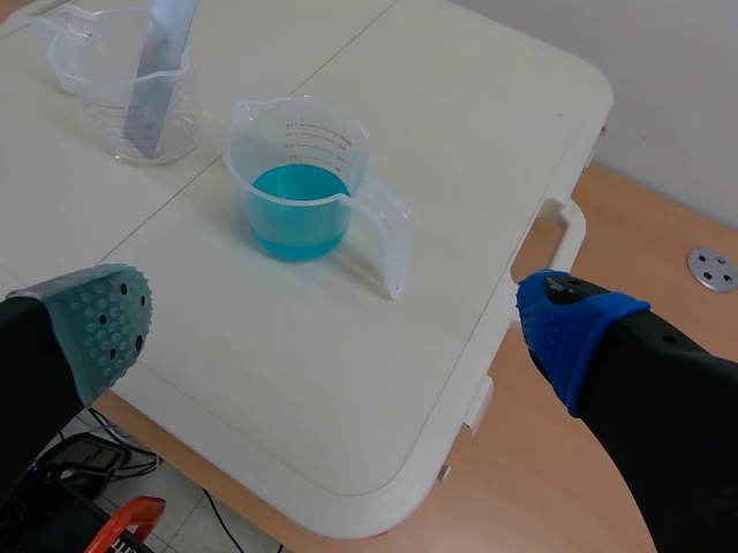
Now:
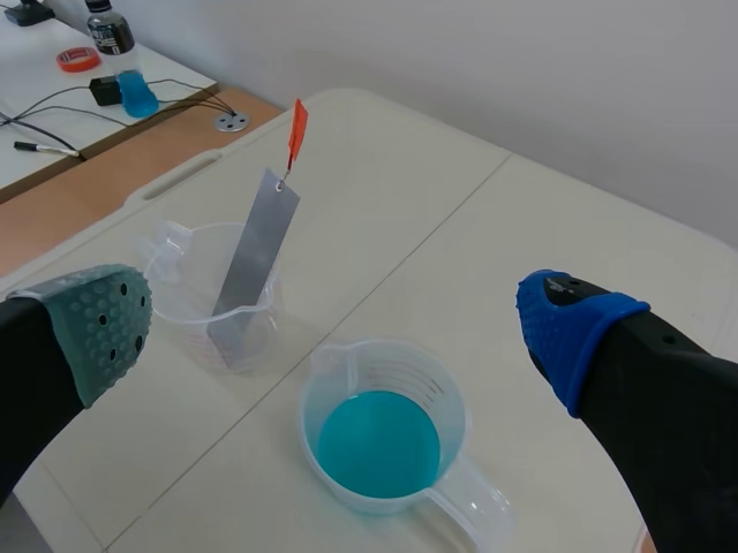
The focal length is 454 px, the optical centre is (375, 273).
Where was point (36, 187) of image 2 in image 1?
out of view
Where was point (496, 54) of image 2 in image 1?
out of view
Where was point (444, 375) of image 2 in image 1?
[351, 126]
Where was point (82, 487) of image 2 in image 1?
[17, 260]
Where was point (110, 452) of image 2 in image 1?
[40, 232]
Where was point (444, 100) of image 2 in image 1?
out of view
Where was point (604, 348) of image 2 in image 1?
on the gripper
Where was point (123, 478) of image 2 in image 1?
[59, 251]
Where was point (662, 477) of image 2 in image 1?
on the gripper
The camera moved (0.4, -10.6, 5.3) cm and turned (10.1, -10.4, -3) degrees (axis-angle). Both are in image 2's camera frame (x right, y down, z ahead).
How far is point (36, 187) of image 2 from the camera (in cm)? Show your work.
In image 1: out of view, so can't triangulate
Depth ≈ 82.1 cm
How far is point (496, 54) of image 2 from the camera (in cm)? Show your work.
In image 1: out of view, so can't triangulate
Depth ≈ 62.3 cm
